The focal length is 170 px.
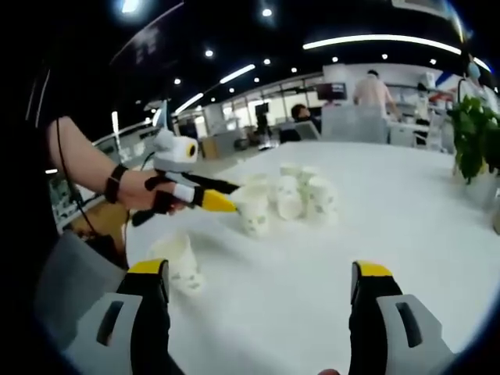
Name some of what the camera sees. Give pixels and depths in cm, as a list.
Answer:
- lone cup (177,262): 17.0 cm
- dark wristband (117,181): 20.4 cm

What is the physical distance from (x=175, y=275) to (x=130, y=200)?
0.159 meters

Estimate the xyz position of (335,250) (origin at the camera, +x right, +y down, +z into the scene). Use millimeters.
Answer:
(126, 98, 236)

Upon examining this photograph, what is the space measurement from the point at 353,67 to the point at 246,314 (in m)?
5.395

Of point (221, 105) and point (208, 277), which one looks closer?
point (208, 277)

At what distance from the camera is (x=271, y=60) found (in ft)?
10.722

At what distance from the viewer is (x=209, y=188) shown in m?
0.331

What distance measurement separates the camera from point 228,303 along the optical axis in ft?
0.613

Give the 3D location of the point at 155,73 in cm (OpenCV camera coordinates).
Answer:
(-248.1, -282.4, 265.4)

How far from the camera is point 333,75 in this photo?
3.600 metres

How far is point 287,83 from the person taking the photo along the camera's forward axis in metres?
4.768

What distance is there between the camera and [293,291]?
0.190 m

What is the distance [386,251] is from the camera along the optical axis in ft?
0.642

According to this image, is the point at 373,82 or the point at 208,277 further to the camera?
the point at 373,82

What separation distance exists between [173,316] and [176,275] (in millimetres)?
77

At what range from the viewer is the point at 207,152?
519.7cm

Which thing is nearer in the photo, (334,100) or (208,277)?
(208,277)

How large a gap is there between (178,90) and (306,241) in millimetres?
5521
